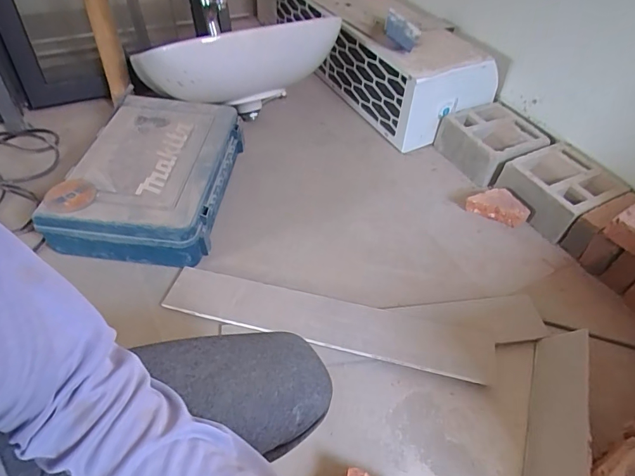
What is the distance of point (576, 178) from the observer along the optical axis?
968mm

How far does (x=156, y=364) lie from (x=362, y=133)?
2.954 ft

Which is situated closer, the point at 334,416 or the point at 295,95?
the point at 334,416

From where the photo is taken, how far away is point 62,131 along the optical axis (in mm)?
1028

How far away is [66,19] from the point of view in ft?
3.904

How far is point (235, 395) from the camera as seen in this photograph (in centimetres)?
40.6

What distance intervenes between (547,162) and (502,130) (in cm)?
14.3

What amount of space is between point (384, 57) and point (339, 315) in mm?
619

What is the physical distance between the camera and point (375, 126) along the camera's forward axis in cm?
120.1

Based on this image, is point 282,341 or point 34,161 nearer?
point 282,341

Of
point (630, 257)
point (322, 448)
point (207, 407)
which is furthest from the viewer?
point (630, 257)

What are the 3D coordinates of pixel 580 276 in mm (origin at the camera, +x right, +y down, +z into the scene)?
(565, 84, 902)

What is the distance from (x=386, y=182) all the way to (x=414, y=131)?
0.729ft

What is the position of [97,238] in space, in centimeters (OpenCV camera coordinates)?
(-40.2, 0.1, 76.7)

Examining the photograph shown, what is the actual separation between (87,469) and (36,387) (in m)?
0.081

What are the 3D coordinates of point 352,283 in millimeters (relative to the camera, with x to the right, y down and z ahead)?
(68, 90, 822)

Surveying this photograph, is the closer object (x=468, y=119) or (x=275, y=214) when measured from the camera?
(x=275, y=214)

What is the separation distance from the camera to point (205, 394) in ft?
1.311

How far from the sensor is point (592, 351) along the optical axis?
758mm

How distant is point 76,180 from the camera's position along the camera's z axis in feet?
2.591

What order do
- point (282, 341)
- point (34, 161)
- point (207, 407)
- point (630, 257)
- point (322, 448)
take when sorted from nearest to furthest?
point (207, 407) < point (282, 341) < point (322, 448) < point (630, 257) < point (34, 161)

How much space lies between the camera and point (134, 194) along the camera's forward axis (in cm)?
79.5

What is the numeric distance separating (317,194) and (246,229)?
0.660 ft
